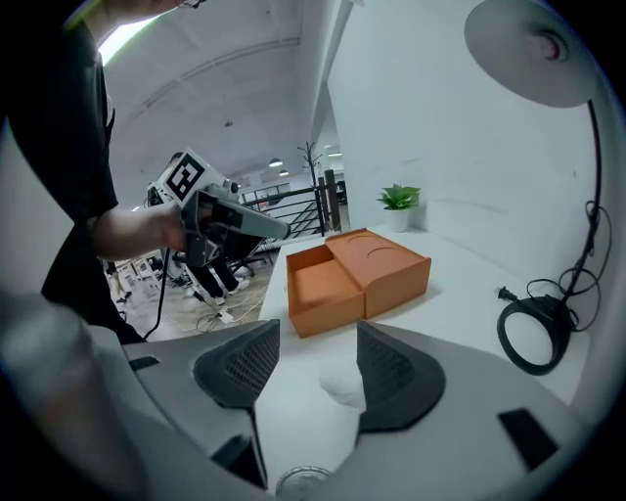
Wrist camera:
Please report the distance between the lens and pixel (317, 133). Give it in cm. 268.9 cm from the camera.
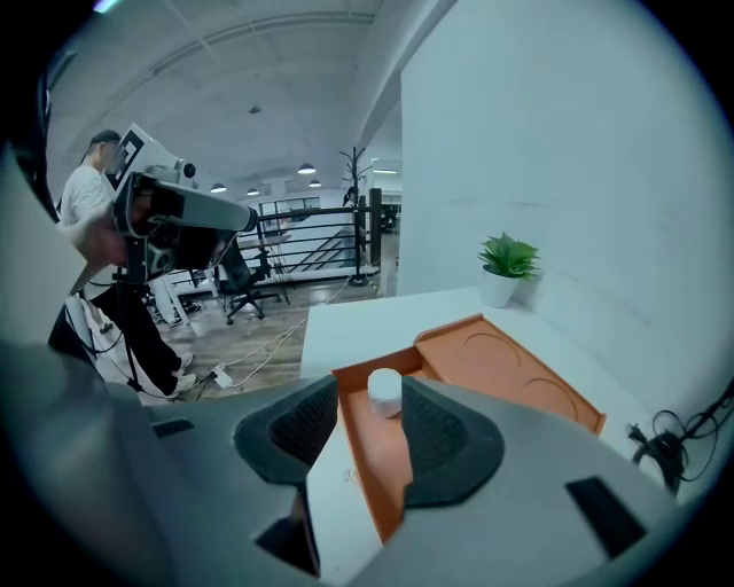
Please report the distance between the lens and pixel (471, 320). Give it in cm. 26.2 cm from the camera.
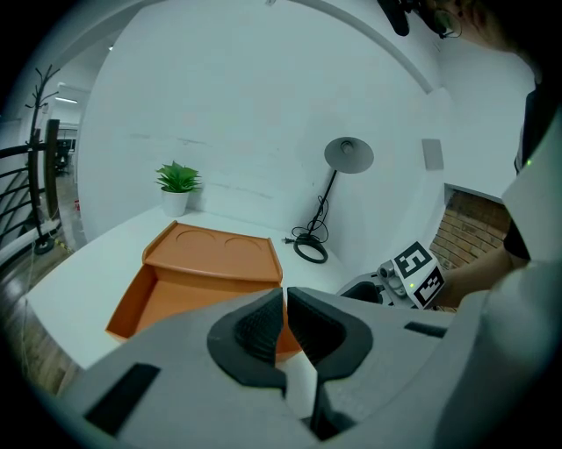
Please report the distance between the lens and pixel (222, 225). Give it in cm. 50.1 cm from the camera.
